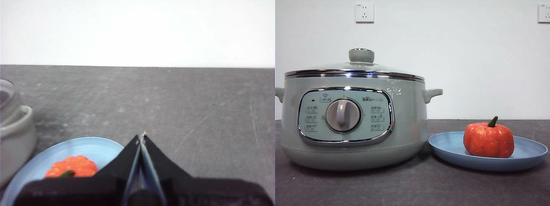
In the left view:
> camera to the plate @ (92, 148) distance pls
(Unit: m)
0.391 m
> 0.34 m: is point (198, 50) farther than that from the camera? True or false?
True
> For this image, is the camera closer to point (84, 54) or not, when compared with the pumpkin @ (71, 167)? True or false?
False
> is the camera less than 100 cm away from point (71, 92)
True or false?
True
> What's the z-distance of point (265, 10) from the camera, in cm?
63.4 cm
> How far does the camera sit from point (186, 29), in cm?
70.8 cm
